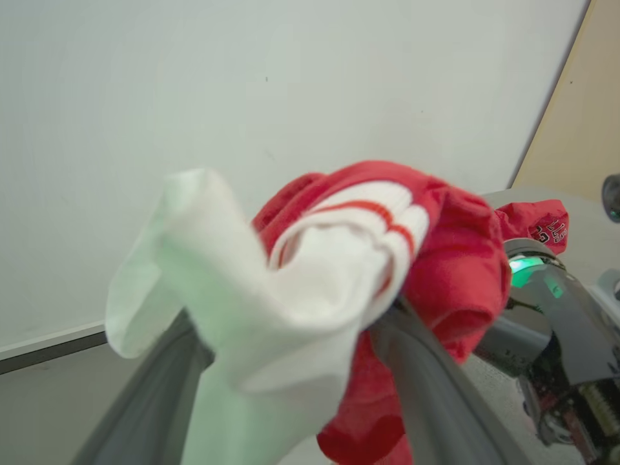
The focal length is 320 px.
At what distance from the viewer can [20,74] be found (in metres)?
0.445

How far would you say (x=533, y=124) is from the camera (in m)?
1.515

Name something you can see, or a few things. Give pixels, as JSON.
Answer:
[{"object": "white sleeve", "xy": [274, 283]}]

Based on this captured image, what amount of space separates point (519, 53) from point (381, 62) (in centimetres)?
70.1

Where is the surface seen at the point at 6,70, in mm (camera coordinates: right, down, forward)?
(-456, -246, 432)

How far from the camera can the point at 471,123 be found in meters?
1.210

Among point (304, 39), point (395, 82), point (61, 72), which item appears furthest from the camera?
point (395, 82)

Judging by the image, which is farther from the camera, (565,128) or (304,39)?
(565,128)

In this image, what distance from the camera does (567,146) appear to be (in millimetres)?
1302

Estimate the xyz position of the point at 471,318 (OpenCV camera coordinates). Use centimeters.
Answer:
(4.9, 2.6, 9.8)

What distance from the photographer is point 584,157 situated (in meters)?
1.238

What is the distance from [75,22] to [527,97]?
1.576 meters

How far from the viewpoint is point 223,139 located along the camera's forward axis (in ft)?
2.246

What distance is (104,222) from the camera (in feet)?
1.990

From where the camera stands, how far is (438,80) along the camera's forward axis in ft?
3.296

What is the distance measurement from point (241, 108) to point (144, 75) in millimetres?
197

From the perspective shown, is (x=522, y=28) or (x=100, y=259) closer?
(x=100, y=259)

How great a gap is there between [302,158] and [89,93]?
0.482 meters
